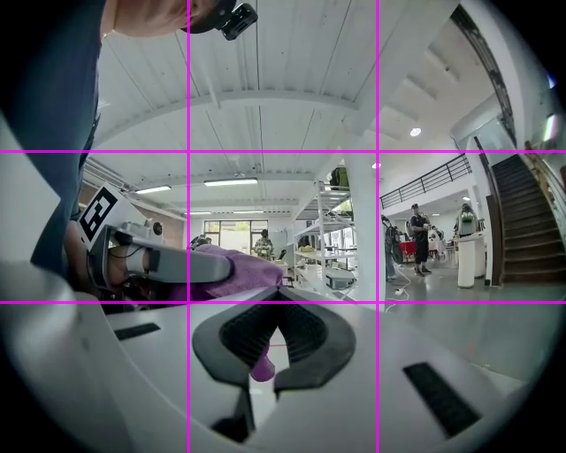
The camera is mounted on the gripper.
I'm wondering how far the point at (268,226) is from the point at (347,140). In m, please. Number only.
4.69
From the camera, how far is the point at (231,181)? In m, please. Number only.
2.65
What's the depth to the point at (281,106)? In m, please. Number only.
1.25
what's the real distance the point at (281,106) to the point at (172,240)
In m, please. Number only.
6.33
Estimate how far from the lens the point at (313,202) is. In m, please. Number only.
2.11
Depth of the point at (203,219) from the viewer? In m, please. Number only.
5.45
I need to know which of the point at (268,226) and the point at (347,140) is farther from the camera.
point at (268,226)
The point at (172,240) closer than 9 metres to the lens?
Yes.
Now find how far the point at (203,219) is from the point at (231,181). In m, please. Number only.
3.76
